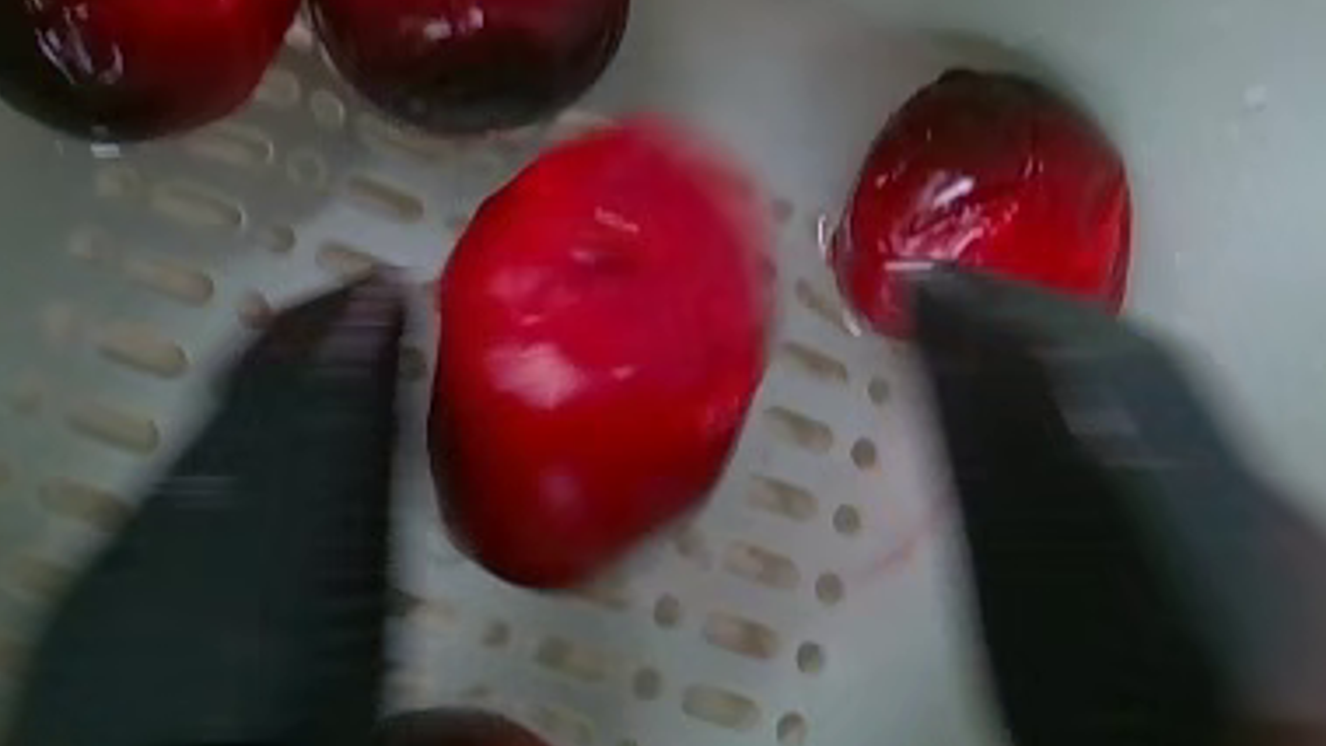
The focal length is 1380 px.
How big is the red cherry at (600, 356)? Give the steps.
Actual size ≈ 3.4 cm
Edge pixels: (581, 580), (620, 126)
Apparent size = √((620 − 581)² + (580 − 126)²) = 456 px
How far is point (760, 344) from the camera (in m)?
0.100
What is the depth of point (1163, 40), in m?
0.124
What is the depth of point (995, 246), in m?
0.133
